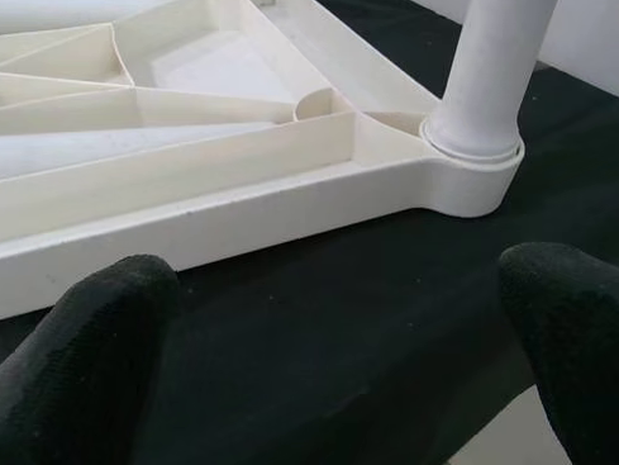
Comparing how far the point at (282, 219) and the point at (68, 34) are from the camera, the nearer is the point at (282, 219).
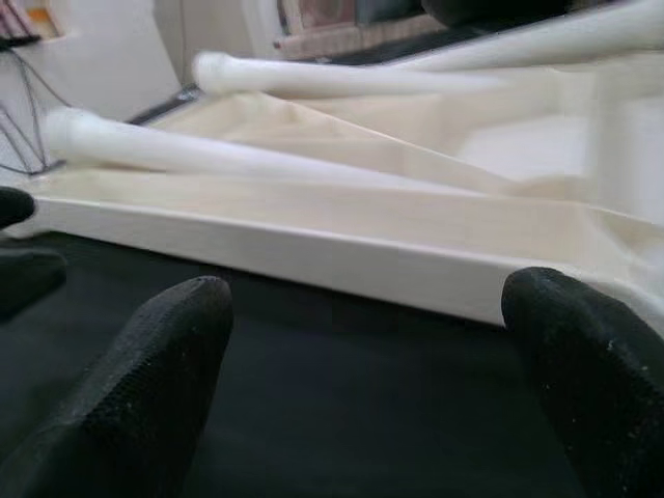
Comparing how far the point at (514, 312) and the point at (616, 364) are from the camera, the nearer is the point at (616, 364).
